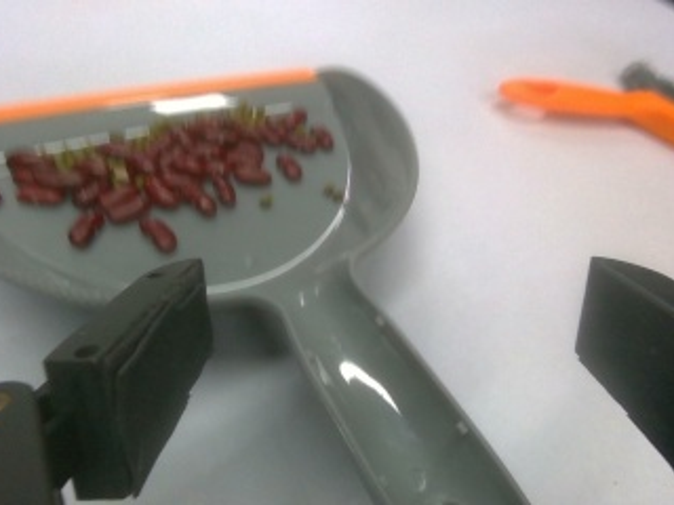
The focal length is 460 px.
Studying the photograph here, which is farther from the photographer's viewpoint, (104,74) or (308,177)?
(104,74)

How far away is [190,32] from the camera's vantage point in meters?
0.283

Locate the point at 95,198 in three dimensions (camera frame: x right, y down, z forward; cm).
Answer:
(-9.3, -2.1, 17.7)

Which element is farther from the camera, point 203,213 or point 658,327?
point 203,213

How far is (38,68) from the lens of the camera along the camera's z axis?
23.3 centimetres

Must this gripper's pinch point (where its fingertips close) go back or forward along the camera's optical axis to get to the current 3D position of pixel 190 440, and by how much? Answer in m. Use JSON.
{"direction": "forward", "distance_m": 0.019}

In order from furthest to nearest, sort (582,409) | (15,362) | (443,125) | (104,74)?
(443,125)
(104,74)
(582,409)
(15,362)

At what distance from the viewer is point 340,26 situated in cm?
32.7

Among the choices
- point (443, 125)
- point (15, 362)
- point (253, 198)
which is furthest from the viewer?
point (443, 125)

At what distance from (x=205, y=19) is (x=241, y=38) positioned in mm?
30

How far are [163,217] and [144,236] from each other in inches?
0.40

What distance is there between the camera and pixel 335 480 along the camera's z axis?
0.432 feet

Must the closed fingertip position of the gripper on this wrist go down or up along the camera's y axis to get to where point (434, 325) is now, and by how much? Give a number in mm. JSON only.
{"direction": "down", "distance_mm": 21}

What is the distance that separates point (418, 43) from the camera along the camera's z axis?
13.16 inches

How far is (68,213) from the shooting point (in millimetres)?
179

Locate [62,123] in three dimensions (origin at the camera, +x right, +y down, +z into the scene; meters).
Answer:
(-0.118, -0.055, 0.196)

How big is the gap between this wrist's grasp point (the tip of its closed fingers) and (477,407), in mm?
71

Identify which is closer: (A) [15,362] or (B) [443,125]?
(A) [15,362]

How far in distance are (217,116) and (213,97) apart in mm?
12

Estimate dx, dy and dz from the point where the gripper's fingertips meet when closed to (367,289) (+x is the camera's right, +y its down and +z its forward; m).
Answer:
(-0.001, 0.008, 0.066)

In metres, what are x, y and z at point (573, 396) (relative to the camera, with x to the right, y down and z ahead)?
(0.087, 0.053, 0.164)

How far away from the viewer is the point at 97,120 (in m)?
0.202

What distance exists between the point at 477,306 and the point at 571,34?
35.2cm

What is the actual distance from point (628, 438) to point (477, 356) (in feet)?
0.192

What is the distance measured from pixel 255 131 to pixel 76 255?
93 millimetres

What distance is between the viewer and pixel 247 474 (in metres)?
0.128

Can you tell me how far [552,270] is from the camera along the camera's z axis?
204mm
